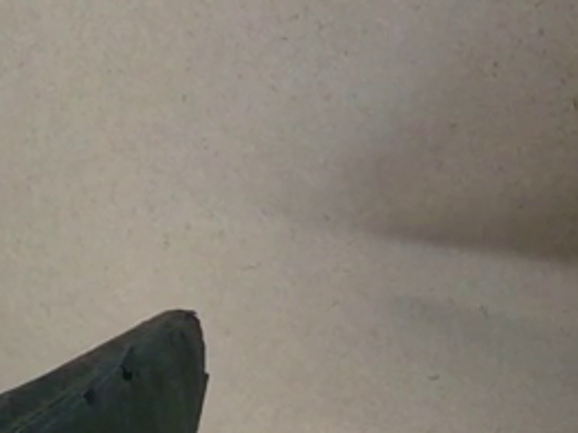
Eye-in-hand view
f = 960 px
Question: Estimate the camera's range to the surface at (x=124, y=141). (in m) Roughly is fine.
Answer: 0.20

Question: Of the two, the surface at (x=110, y=322) and the surface at (x=223, y=82), which one is farther back?
Answer: surface at (x=110, y=322)

Question: Camera-to-surface at (x=310, y=60) range in m? Roughly is fine.
Answer: 0.16

Question: Camera-to-surface at (x=565, y=401) range in m? Roughly is fine.
Answer: 0.16

Question: please estimate depth for the surface at (x=64, y=302)
(in m) Roughly is fine.
Answer: 0.24

